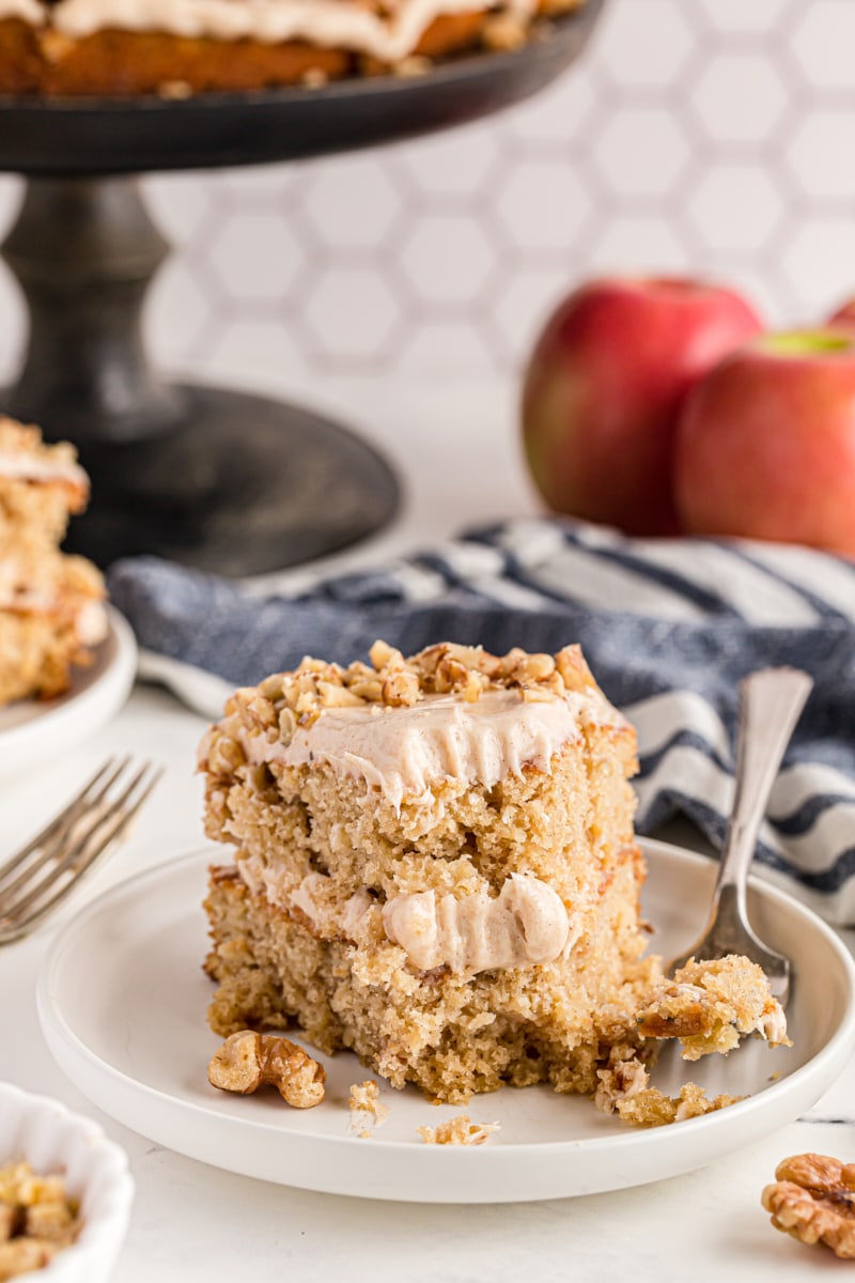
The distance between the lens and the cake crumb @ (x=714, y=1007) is 0.485 m.
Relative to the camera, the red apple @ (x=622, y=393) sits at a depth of 0.824 m.
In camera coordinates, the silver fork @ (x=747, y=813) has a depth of 0.566 m.
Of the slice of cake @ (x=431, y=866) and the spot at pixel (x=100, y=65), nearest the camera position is the slice of cake @ (x=431, y=866).
